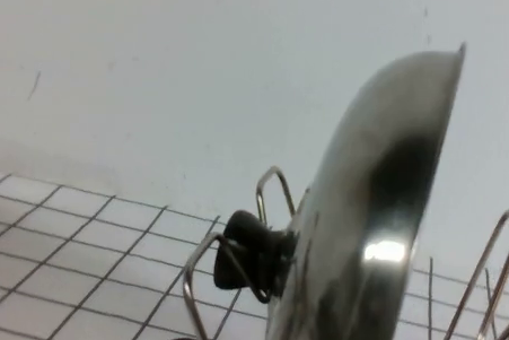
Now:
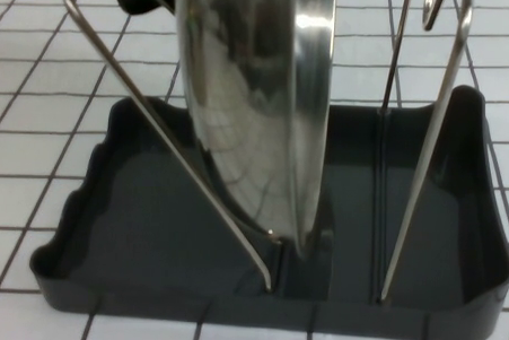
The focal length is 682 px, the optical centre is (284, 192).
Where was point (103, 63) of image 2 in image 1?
[162, 295]
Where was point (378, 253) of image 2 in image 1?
out of view
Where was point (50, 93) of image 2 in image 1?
[107, 313]
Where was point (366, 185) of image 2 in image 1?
out of view
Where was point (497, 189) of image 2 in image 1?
out of view
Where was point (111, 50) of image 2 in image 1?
[171, 282]
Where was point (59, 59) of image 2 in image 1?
[123, 281]
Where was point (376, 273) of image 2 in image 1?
out of view
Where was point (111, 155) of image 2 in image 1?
out of view
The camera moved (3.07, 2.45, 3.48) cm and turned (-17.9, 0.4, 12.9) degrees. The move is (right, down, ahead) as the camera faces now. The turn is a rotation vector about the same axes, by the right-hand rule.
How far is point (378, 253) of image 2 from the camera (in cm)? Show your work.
Match in image 1: out of view, so can't triangulate
Depth by eye ≈ 33.6 cm
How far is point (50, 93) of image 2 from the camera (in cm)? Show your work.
Match in image 1: (107, 313)
Lens distortion: small
Corrected for the turn = (107, 313) rotated by (17.9, -0.4, -12.9) degrees = (112, 137)
Disparity in x = 112 − 50 = 62 px
Pixels from centre = 112 − 284 = -172 px
Depth = (focal length × move right − pixels from centre × move ahead) / disparity = (682 × 3.07 − (-172) × 3.48) / 62 = (2093.74 − (-598.56)) / 62 = 2692.3 / 62 = 43.4 cm
